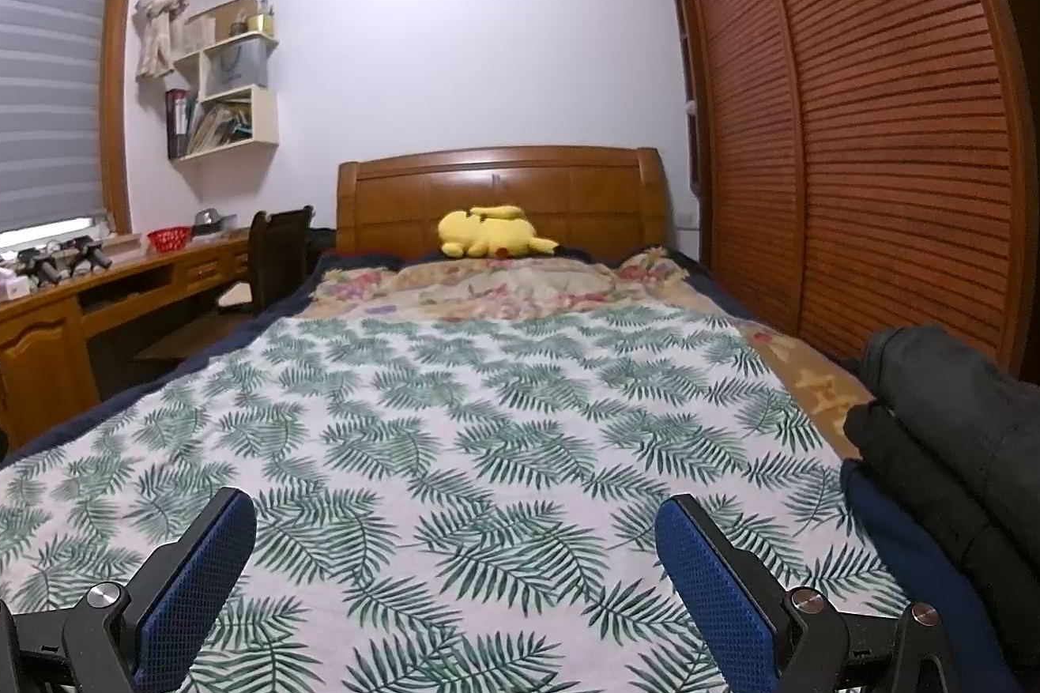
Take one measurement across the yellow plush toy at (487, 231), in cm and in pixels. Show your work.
Real size ~ 37.8 cm
Endpoints: (440, 234), (534, 230)
Size in the image = sqrt((534 - 440)**2 + (234 - 230)**2) = 94 px
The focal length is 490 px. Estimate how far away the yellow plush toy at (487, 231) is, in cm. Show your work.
Distance = focal length * real size / size in the image = 490 * 37.8 / 94 = 197.0 cm
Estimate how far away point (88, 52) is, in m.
1.359
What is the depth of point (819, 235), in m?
0.855
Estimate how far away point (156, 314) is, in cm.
160.5
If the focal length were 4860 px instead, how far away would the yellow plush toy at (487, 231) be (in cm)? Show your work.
Distance = focal length * real size / size in the image = 4860 * 37.8 / 94 = 1954.3 cm
